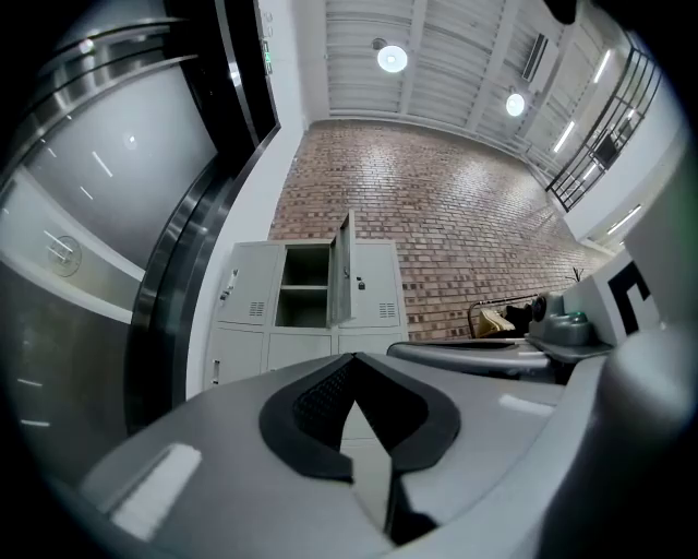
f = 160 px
How far is the point at 309,199 from where the picture was taken, in millimeters? Reply in plain English. I'd estimate 1528 mm.
What's the z-distance of the point at 428,236 from the camera, in millimeters? Reply in plain English. Around 1386 mm.
Which of the point at 316,157 and the point at 231,249 is at the greater distance from the camera? Reply in plain English. The point at 316,157 lies farther out.
The point at 428,236 to the point at 316,157, how far, in millimeters? Reply in plain English. Close to 1723 mm.
Length of the straight line joining the point at 241,284 and the point at 201,274, in millimeters? Reply in plain English. About 197 mm apart.
How far back is the point at 241,284 relative to the point at 201,274, as seen by the camera, in millimeters? Reply in plain English. 134 mm farther.
Give the depth of the point at 387,242 relative to the camera. In millimeters, please. Reply in plain English. 817 mm from the camera.
I want to know how far the point at 387,242 is from the point at 309,199. In millimeters, please. Reply in plain English. It's about 1111 mm.
